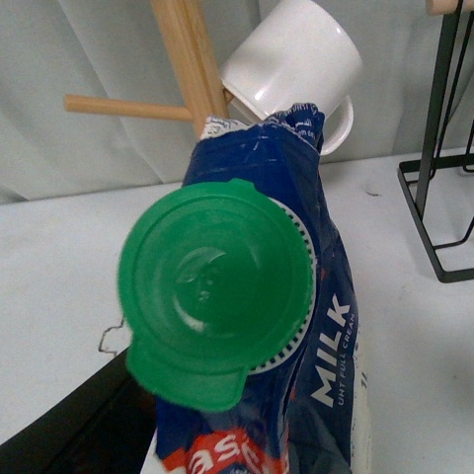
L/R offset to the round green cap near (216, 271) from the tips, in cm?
Close to 2.0 cm to the left.
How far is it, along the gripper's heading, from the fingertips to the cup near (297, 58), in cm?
Still 15.5 cm.
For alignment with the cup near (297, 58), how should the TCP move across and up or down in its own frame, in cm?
Shift 0.6 cm to the left and 5.0 cm up.
